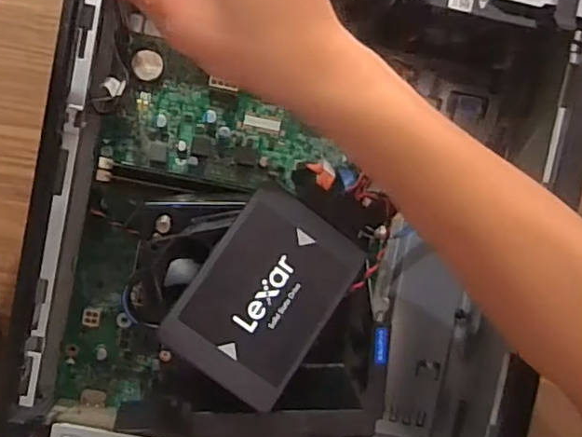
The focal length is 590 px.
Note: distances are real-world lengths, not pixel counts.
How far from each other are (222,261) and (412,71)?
0.211 m

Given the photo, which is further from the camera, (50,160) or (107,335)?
(107,335)

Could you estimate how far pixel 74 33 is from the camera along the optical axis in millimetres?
306

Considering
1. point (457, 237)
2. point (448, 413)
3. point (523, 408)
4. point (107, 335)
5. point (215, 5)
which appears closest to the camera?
point (215, 5)

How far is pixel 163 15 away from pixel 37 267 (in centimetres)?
14.7

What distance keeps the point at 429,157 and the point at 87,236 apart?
0.741 ft

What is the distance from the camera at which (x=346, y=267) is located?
1.035ft

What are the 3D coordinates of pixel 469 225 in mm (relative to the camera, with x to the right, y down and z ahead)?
(81, 3, 279)

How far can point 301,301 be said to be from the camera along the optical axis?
0.305 metres

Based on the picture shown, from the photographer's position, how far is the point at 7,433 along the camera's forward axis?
0.302 m

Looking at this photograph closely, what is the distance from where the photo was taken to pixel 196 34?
25.0cm

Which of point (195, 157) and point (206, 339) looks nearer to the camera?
point (206, 339)

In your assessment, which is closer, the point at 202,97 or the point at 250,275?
the point at 250,275

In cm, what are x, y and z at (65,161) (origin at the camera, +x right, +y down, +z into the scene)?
(-11.8, -3.0, 30.7)

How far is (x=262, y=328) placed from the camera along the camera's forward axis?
0.296 meters

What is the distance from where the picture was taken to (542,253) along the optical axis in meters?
0.272

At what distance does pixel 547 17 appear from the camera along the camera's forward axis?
349 millimetres

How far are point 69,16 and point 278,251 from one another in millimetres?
160

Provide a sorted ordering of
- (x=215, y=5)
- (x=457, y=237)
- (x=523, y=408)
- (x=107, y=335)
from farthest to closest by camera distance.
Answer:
(x=107, y=335), (x=523, y=408), (x=457, y=237), (x=215, y=5)

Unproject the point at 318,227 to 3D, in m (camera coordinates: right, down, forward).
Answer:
(0.014, 0.005, 0.313)

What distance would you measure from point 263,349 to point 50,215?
0.433ft

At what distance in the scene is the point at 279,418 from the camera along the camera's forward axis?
323 millimetres

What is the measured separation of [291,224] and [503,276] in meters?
0.104
